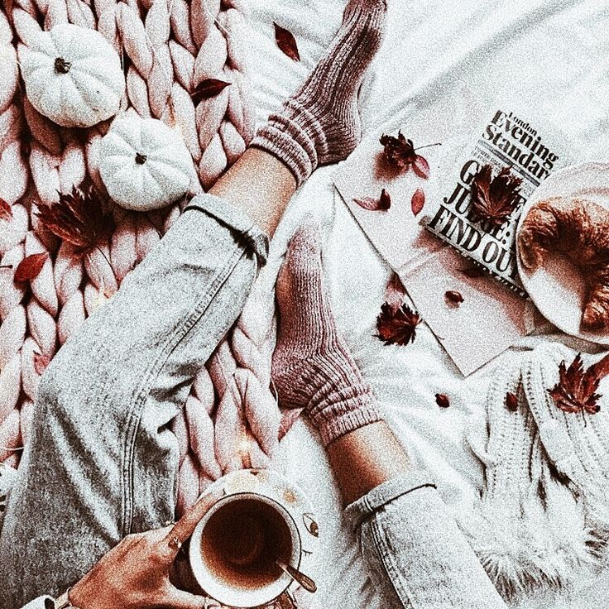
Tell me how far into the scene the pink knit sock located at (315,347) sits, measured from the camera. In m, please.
about 1.40 m
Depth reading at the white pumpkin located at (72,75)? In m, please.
about 1.31 m
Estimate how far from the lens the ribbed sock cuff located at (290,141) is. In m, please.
about 1.39 m
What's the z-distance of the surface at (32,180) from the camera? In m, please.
about 1.35 m
